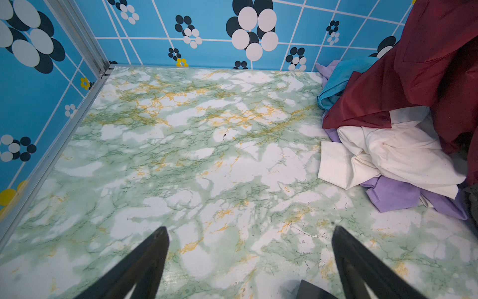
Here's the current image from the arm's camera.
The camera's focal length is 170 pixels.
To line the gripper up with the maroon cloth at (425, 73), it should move 25 cm to the right and 6 cm up.
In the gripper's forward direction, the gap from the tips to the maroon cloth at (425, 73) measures 18 cm.
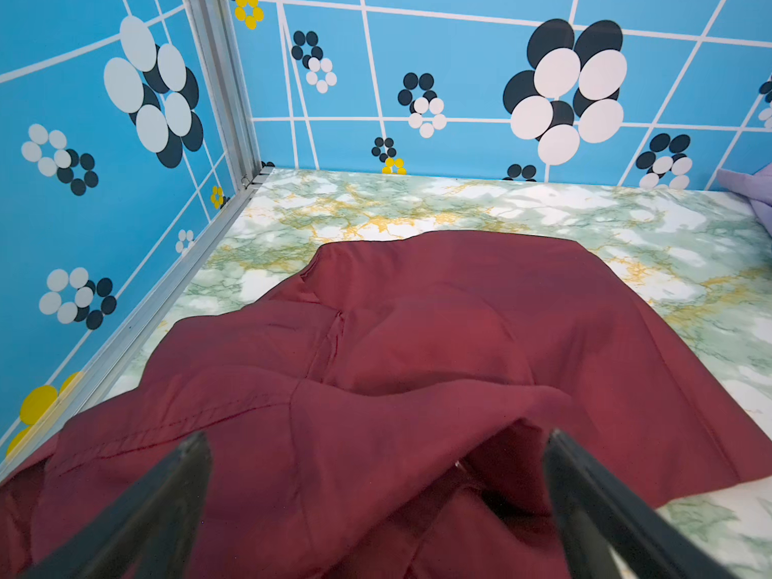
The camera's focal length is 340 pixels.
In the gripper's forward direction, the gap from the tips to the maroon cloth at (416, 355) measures 8 cm.
